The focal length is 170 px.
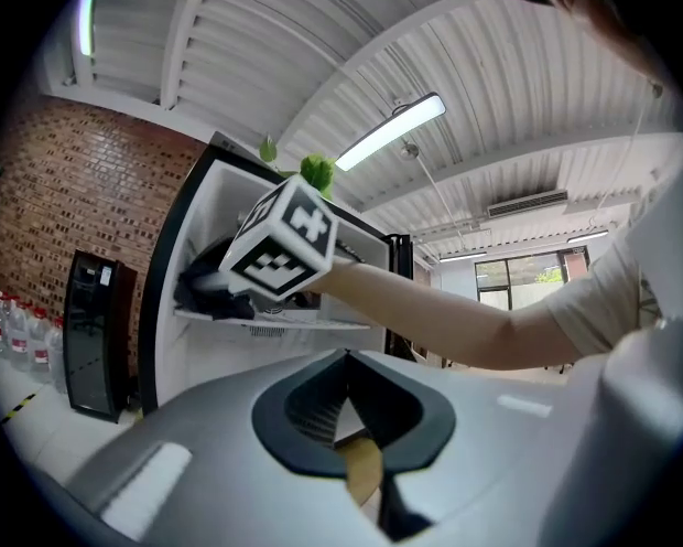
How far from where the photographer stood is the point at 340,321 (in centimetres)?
44.2

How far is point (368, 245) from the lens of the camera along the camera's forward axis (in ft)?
1.272

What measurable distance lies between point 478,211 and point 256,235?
363.7 cm

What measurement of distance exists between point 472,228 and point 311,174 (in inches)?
138.61

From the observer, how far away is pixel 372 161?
1.905 meters

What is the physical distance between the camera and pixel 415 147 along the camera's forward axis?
4.189 ft

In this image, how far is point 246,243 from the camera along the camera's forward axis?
104 mm

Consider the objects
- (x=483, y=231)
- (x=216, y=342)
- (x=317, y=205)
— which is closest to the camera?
(x=317, y=205)

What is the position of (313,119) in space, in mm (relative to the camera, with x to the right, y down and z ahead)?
(-307, -1621, 1368)

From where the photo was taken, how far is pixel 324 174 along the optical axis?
385 mm

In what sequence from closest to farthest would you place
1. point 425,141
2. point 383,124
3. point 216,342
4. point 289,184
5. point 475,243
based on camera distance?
point 289,184
point 216,342
point 383,124
point 425,141
point 475,243

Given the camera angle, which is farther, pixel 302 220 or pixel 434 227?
pixel 434 227

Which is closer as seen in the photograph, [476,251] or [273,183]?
[273,183]

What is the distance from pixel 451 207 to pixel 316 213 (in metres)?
3.269

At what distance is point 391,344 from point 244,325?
33.2 cm

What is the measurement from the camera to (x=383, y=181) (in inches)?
88.09

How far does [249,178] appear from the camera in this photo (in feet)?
0.646

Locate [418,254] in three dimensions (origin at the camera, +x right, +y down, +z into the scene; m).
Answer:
(1.896, -0.475, 3.887)

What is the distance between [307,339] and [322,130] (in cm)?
206.6

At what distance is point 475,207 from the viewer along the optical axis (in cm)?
236.4

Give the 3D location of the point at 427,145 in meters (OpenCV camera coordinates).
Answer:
(1.007, -1.505, 1.517)

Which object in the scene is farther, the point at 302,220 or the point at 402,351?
the point at 402,351

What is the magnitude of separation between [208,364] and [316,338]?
27.7 cm
